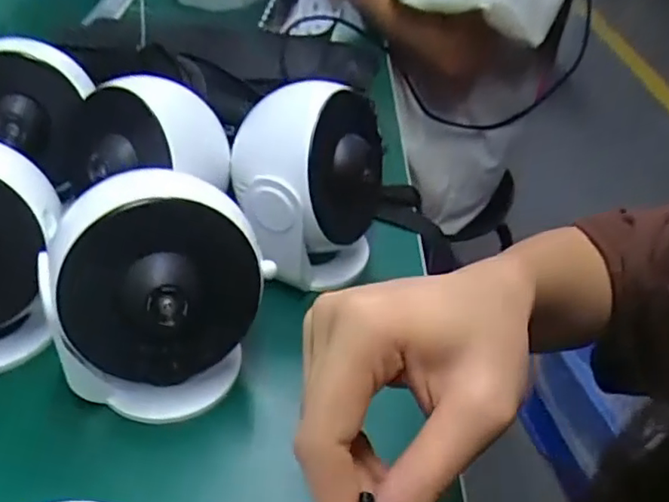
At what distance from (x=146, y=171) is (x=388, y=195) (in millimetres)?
236

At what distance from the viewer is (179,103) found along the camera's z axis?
381 millimetres

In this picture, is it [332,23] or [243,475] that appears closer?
[243,475]

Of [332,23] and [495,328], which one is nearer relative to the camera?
[495,328]

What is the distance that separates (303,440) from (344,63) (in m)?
0.653

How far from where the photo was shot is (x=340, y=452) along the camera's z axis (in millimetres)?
166

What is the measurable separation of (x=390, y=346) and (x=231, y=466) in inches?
8.46

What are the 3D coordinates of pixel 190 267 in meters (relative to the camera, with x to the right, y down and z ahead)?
(-0.070, 0.008, 0.286)

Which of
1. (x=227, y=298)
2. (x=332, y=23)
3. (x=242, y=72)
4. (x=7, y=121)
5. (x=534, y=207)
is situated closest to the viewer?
(x=227, y=298)

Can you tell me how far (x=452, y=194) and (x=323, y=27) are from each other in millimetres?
323

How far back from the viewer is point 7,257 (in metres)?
0.307

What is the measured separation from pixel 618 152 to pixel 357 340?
59.05 inches

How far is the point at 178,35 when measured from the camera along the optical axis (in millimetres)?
736

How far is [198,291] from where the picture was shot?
290 millimetres

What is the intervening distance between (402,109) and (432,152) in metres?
0.087

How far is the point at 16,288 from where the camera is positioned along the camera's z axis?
31.4 centimetres

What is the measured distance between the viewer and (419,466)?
17.2 cm

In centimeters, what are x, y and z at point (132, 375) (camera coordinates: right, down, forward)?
(-10.2, 6.3, 29.6)

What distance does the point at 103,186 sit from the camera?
0.295m

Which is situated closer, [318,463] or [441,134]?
[318,463]

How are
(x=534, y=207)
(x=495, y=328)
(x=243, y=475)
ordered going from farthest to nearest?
1. (x=534, y=207)
2. (x=243, y=475)
3. (x=495, y=328)

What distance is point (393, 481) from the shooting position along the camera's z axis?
17.2 centimetres

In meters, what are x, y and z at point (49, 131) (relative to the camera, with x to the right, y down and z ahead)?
(-0.192, -0.080, 0.393)
